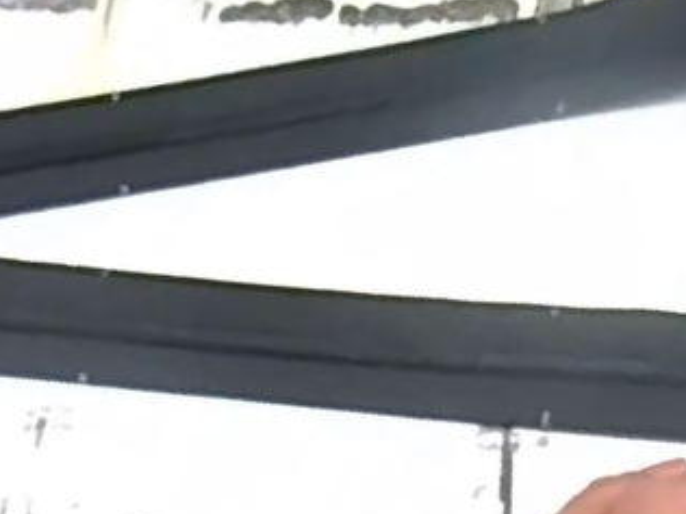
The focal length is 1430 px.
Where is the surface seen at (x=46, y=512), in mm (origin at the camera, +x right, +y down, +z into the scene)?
(-70, 61, 347)

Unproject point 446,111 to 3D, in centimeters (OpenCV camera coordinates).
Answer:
(2.7, -3.8, 37.7)

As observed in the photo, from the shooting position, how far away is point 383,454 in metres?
0.347

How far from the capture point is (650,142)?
36.6 centimetres

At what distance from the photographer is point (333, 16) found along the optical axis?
0.392m

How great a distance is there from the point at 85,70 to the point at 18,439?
0.334 feet

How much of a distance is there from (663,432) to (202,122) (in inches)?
5.71

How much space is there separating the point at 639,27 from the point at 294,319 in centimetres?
12.0

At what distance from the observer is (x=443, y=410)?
13.71 inches

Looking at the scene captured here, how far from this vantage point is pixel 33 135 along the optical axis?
1.274 feet

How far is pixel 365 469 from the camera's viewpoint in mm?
346

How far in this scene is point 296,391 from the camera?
358 millimetres

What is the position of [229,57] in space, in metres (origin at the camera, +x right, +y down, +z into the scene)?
(-0.030, -0.053, 0.390)

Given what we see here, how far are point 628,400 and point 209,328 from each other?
0.107m

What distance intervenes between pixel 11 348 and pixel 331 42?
11.5cm

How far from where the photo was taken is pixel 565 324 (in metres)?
0.350

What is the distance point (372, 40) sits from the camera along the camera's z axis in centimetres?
39.0

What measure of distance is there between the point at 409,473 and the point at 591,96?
11.1 cm
